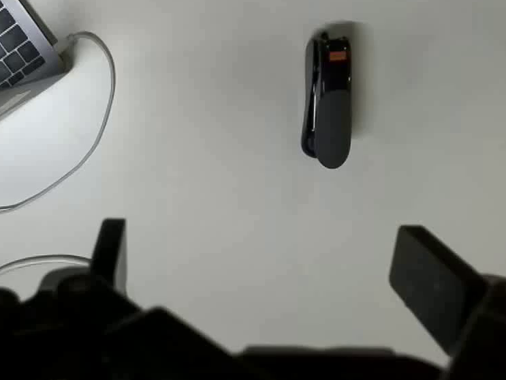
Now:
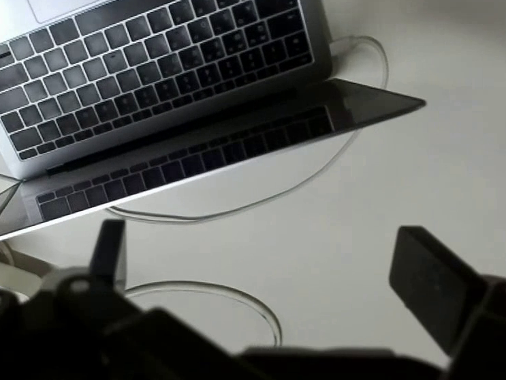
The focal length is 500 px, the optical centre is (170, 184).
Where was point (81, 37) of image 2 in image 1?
out of view
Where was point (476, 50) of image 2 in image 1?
[170, 21]
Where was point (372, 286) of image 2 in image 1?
[179, 227]
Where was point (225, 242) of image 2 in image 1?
[47, 219]
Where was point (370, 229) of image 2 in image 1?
[155, 182]
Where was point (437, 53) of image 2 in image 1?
[142, 31]
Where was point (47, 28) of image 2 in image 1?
out of view
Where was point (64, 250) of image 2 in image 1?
out of view
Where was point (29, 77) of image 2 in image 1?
out of view
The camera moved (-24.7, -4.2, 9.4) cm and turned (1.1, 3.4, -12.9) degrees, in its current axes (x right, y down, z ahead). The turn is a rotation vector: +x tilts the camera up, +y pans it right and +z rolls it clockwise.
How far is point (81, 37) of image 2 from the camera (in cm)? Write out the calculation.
In image 1: out of view, so can't triangulate
Depth ≈ 42.3 cm
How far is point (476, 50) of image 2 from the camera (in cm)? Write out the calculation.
In image 1: (170, 21)
Lens distortion: small
With the camera's turn undone = (170, 21) rotated by (-1.1, -3.4, 12.9) degrees = (176, 32)
Disparity in x = 176 - 476 = -300 px
Pixels from centre = 176 - 170 = 6 px
Depth = (focal length · move right - pixels from centre · move ahead) / disparity = (500 · (-24.7) - 6 · 9.4) / (-300) = (-12350 - 56.4) / (-300) = -12406.4 / (-300) = 41.4 cm
